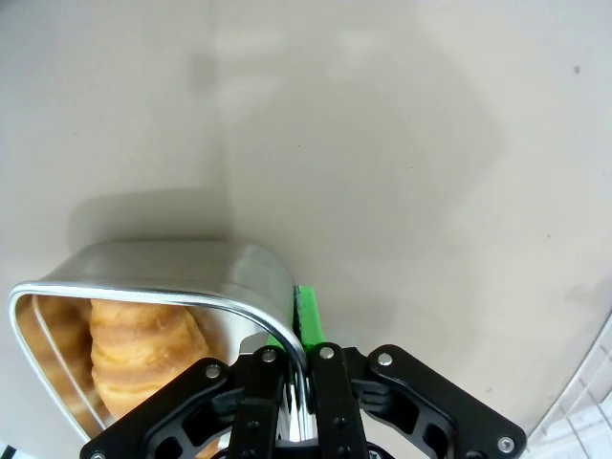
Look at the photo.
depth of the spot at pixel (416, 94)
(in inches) 4.7 in.
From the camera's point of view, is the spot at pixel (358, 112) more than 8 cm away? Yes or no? Yes.
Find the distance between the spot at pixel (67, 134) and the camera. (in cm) 12.5 cm.
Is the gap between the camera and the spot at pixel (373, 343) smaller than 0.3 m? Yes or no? Yes.
